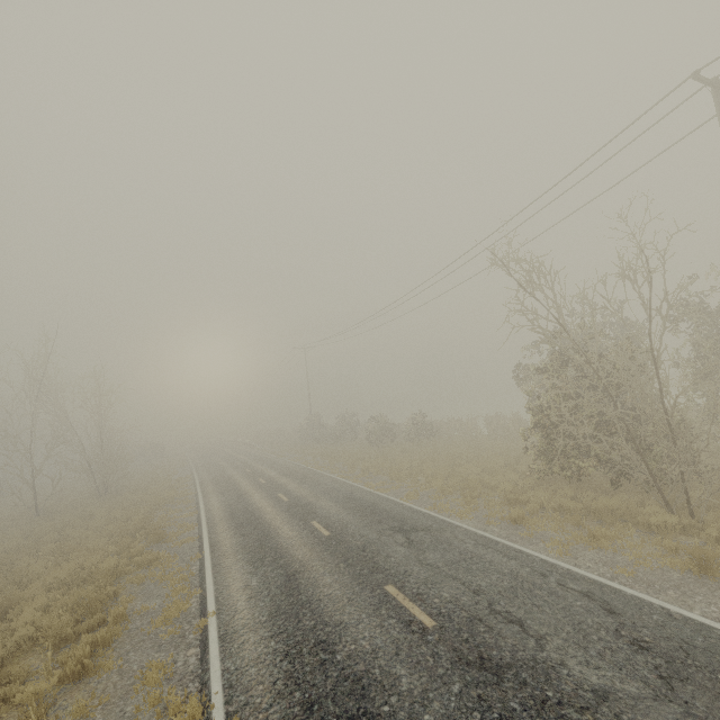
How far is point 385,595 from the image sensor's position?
7727mm

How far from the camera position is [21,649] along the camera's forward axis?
27.7ft

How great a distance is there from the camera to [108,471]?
26.0 metres

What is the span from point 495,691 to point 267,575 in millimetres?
6530

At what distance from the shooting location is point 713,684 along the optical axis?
4.62m

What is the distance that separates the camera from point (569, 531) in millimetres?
10039

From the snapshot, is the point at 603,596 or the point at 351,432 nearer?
the point at 603,596

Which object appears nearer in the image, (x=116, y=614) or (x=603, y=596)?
(x=603, y=596)

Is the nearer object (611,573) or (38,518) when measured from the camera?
(611,573)

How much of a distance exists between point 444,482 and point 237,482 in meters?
14.1

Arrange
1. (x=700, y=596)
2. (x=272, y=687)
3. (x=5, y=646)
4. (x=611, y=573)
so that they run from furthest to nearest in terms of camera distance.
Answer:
(x=5, y=646) > (x=611, y=573) > (x=700, y=596) > (x=272, y=687)

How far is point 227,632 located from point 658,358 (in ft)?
41.0

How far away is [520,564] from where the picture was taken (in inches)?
328

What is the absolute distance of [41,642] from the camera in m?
7.99

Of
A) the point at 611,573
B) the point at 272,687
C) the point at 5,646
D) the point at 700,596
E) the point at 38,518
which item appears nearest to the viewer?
the point at 272,687

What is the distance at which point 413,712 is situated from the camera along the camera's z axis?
191 inches

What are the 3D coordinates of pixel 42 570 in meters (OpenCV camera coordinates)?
(-11.21, 7.44, 12.70)

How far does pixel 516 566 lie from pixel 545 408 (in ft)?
23.4

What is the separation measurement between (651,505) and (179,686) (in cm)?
1244

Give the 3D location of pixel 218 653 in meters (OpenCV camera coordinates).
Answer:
(-2.70, 5.60, 6.88)
